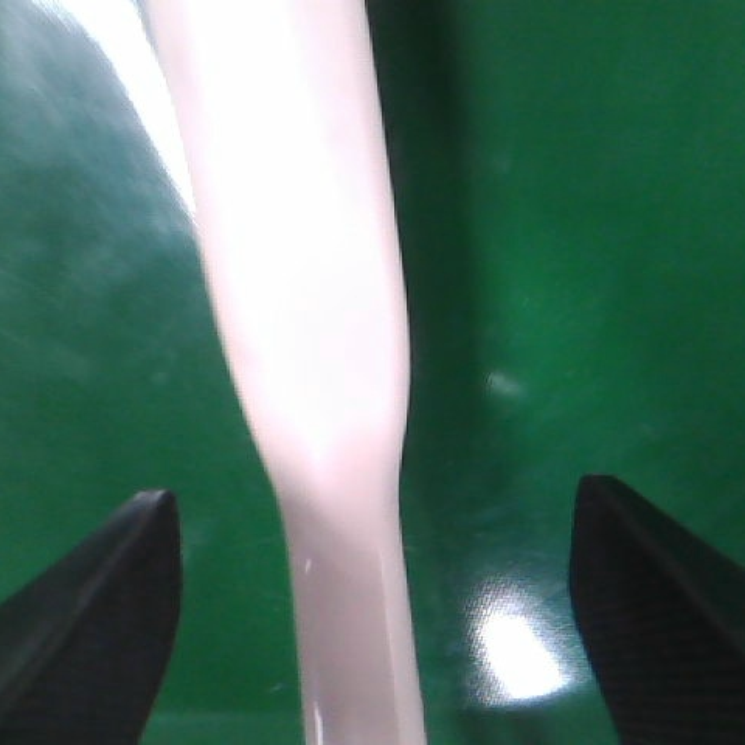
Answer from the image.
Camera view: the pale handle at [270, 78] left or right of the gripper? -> left
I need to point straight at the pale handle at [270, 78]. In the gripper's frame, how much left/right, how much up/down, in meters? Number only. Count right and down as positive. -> -0.018, -0.067
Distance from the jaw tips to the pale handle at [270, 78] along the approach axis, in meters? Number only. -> 0.051
